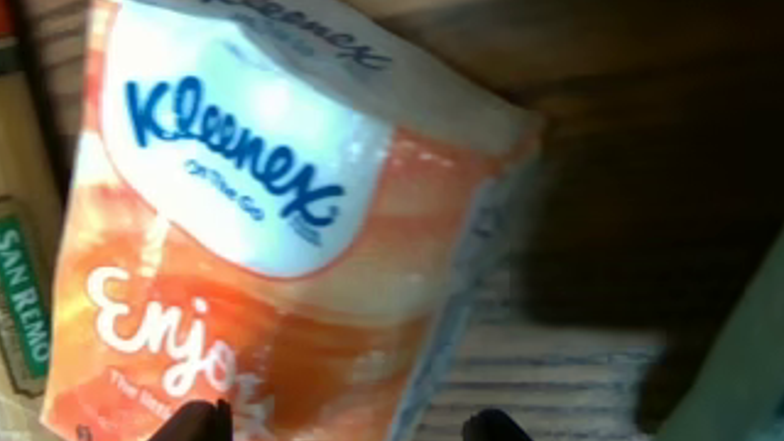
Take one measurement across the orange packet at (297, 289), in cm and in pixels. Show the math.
Physical span ≈ 5.4 cm
Opposite edges: (73, 181), (446, 362)
Span in pixels = sqrt((446 - 73)^2 + (362 - 181)^2) = 415 px
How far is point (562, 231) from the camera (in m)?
0.104
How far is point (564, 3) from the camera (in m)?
0.096
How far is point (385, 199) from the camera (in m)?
0.088
